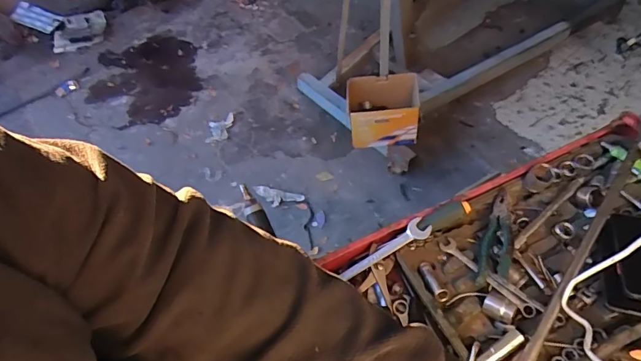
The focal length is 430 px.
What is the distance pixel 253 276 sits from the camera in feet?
0.99

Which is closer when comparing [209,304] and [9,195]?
[9,195]

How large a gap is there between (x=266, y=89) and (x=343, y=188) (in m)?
0.67

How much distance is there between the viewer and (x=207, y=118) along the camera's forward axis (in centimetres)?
201.8

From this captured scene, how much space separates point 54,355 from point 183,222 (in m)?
0.12

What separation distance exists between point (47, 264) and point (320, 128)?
5.620ft

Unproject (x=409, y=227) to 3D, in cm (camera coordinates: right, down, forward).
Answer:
(15.5, 8.2, 75.1)

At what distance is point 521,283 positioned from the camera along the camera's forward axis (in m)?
0.70

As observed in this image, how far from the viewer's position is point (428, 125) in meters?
1.88

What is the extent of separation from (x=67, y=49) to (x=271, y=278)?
8.241 feet

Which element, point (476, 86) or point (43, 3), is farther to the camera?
point (43, 3)

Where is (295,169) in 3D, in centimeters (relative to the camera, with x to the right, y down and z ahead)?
(-10.8, -4.9, 186.3)

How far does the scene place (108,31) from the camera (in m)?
2.28

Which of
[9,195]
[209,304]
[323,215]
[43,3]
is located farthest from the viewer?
[43,3]

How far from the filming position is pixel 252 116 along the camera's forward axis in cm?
203.7

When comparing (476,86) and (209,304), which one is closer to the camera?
(209,304)

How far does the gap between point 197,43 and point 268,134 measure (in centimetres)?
76.8

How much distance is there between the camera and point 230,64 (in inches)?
88.98

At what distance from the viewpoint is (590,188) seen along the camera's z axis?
2.577 ft

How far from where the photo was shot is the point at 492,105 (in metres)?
1.94

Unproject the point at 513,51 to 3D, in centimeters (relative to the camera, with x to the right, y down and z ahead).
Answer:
(85.8, -57.4, 191.2)

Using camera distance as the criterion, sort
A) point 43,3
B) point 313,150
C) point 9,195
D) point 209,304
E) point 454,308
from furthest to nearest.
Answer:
point 43,3
point 313,150
point 454,308
point 209,304
point 9,195

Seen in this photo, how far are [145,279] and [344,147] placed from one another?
157.8 centimetres
